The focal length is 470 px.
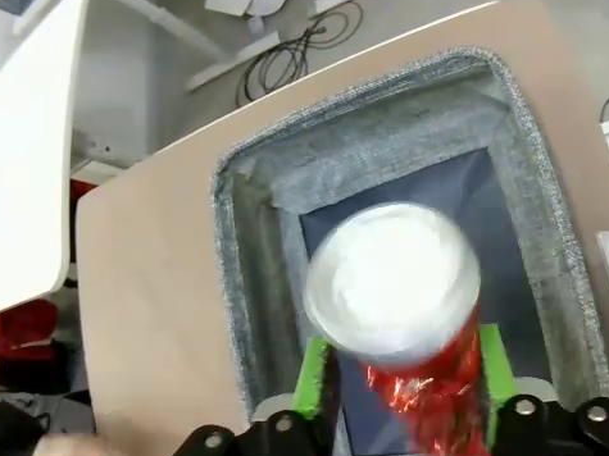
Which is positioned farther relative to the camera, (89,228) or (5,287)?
(5,287)

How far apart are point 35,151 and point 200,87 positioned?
1.171 meters

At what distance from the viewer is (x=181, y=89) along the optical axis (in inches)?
73.14

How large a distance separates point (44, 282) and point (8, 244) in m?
0.171

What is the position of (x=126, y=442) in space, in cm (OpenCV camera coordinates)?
(-20.5, 24.4, 46.6)

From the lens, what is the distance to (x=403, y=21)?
1342mm

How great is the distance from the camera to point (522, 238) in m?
0.294

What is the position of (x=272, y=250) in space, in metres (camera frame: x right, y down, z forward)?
(-0.027, 0.019, 0.385)

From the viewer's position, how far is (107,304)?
51.4cm

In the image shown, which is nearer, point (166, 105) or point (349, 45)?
point (349, 45)

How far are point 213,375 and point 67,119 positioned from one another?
50.1cm

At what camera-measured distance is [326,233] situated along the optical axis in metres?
0.371

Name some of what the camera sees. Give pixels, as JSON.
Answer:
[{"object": "red can", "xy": [400, 317]}]

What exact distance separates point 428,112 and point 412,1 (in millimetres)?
1219

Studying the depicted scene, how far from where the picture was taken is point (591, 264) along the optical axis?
270 millimetres

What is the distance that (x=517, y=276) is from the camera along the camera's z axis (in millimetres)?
294

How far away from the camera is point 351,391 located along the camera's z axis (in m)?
0.339

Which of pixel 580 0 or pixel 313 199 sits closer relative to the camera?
pixel 313 199
